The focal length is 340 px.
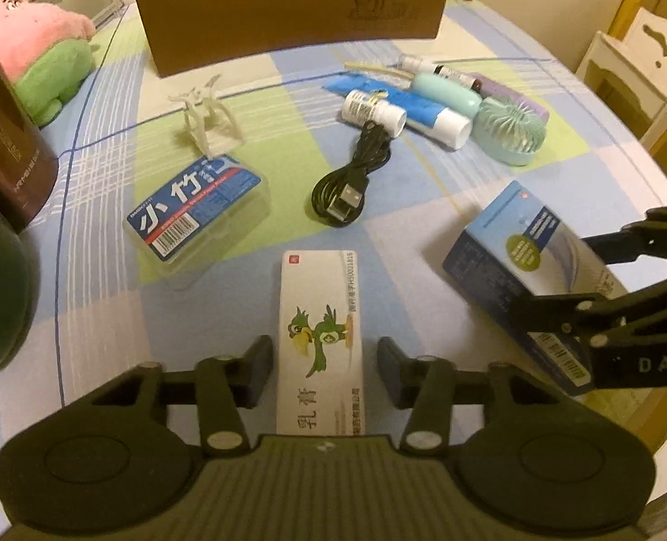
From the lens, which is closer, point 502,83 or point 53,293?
point 53,293

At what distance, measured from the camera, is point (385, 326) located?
187 millimetres

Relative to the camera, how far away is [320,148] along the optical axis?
250 mm

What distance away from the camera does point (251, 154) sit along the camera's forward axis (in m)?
0.245

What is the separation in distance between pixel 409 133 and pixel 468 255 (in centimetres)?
14.2

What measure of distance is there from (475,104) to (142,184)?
0.930 feet

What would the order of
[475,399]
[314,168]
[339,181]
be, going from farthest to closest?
[314,168] → [339,181] → [475,399]

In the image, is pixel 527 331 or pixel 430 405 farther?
pixel 527 331

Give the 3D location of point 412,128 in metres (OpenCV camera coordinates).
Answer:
(0.068, -0.120, 0.266)

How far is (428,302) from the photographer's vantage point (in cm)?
19.5

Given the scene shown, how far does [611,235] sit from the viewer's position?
0.503 feet

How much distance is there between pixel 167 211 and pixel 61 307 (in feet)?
0.355

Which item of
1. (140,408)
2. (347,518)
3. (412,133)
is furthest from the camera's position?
(412,133)

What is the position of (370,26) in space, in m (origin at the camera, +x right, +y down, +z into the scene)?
(0.044, -0.278, 0.315)

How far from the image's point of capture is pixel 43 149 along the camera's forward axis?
20.4cm

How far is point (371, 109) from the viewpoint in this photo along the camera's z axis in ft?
0.793

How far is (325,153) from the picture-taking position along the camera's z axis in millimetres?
248

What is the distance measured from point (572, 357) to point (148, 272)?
252mm

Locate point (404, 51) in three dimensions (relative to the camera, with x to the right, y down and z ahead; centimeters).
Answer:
(8.3, -25.2, 32.9)

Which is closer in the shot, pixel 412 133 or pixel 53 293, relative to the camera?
pixel 53 293

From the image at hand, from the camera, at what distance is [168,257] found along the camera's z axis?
0.166m

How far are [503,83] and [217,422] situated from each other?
424 millimetres

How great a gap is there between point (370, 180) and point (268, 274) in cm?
10.0
